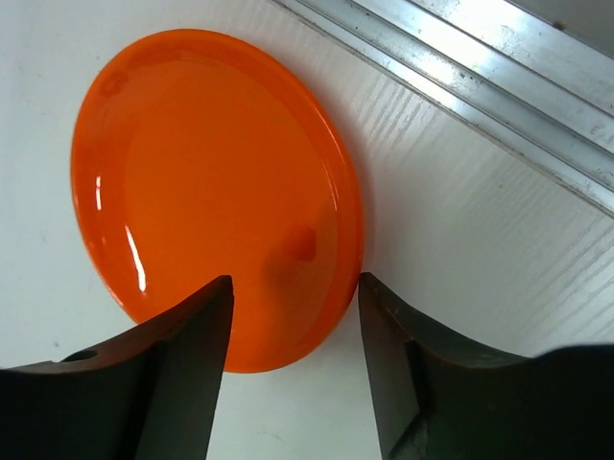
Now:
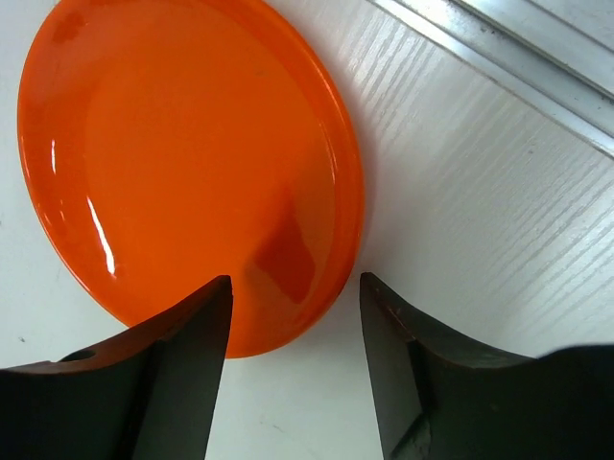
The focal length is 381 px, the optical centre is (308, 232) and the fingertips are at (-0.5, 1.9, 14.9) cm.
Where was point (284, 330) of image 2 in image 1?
[291, 347]
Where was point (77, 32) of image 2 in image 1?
[120, 87]
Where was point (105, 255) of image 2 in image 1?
[137, 274]
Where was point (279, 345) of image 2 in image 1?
[288, 362]
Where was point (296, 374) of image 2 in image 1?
[303, 390]
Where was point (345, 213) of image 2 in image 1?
[345, 238]
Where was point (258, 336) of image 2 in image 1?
[268, 354]
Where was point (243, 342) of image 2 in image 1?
[253, 358]
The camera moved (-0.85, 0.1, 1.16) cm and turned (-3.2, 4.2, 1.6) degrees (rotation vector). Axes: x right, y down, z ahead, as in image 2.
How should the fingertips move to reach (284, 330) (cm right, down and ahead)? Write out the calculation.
Match in image 1: (291, 347)
Lens distortion: small
Corrected for the turn = (291, 347) rotated by (3.2, -4.2, -1.6) degrees = (266, 326)
Parallax in x = 266 - 284 = -18 px
Pixels from centre = 266 - 308 = -42 px
Depth = (focal length * move right - pixels from centre * move ahead) / parallax = (381 * (-0.85) - (-42) * 1.16) / (-18) = (-323.85 - (-48.72)) / (-18) = -275.13 / (-18) = 15.3 cm
Right of the camera = (x - centre x) * depth / focal length = (284 - 308) * 15.3 / 381 = -1.0 cm
Down from the camera = (y - centre y) * depth / focal length = (330 - 232) * 15.3 / 381 = 3.9 cm
From the fingertips = (right, down, depth) - fingertips = (-1.0, 3.9, 15.3) - (-0.5, 1.9, 14.9) = (-0.5, 2.0, 0.4) cm
Between the fingers? maybe
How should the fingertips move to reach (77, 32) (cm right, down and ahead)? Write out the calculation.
Match in image 1: (120, 87)
Lens distortion: too large to triangulate
Depth ≈ 14.1 cm
Right of the camera ≈ -8.7 cm
Down from the camera ≈ -7.6 cm
From the fingertips = (right, down, depth) - fingertips = (-8.7, -7.6, 14.1) - (-0.5, 1.9, 14.9) = (-8.2, -9.5, -0.8) cm
Between the fingers? no
